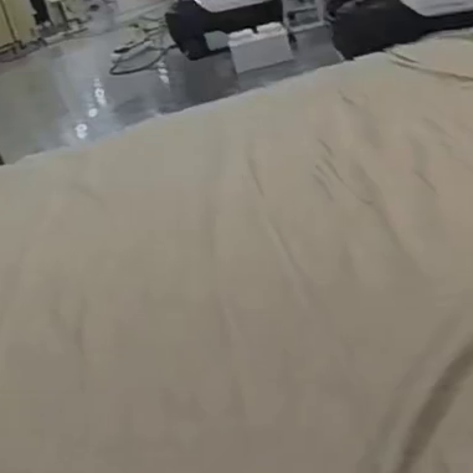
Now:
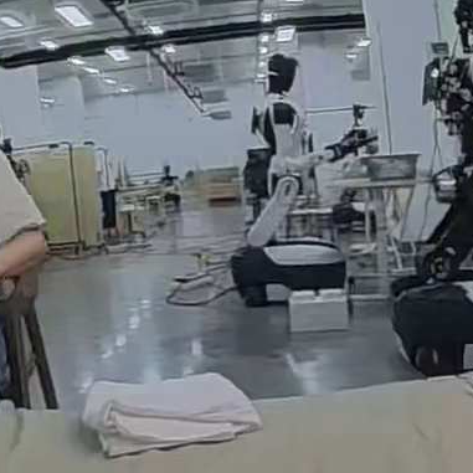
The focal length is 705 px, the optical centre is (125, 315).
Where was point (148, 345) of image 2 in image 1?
[103, 117]
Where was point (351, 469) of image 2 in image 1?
[279, 140]
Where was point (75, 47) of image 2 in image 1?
out of view
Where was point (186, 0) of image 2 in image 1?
out of view
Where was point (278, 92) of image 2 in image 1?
out of view
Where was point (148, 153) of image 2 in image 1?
out of view
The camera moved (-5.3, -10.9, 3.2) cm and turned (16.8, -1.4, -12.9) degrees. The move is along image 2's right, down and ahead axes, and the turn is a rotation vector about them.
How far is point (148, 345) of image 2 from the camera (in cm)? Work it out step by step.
Match in image 1: (103, 117)
Lens distortion: too large to triangulate
Depth by eye ≈ 381.6 cm
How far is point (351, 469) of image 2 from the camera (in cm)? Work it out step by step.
Match in image 1: (279, 140)
Lens distortion: too large to triangulate
Depth by eye ≈ 84.8 cm
